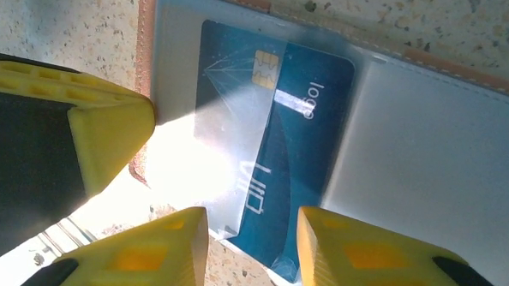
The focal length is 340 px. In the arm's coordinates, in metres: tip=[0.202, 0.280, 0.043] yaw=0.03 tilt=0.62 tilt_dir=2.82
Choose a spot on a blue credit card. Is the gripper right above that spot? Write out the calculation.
Blue credit card: at (303, 83)
Where the gripper would land: (291, 187)
Offset right in the picture ≈ 0.003 m
Offset up in the picture ≈ 0.035 m
Picture right, in the arm's axes = (cos(yaw), sin(yaw)) = (cos(0.03), sin(0.03)) = (1.000, 0.030)
Picture up, in the arm's axes = (-sin(yaw), cos(yaw)) = (-0.030, 1.000)
Move = offset right · picture right + offset up · picture up = 0.003 · (1.000, 0.030) + 0.035 · (-0.030, 1.000) = (0.002, 0.035) m
Target = tip + move = (0.202, 0.280) + (0.002, 0.035) = (0.204, 0.315) m
Distance to move = √(0.002² + 0.035²) = 0.035 m
Lined up (within 0.02 m)? 0.035 ≥ 0.02, so no
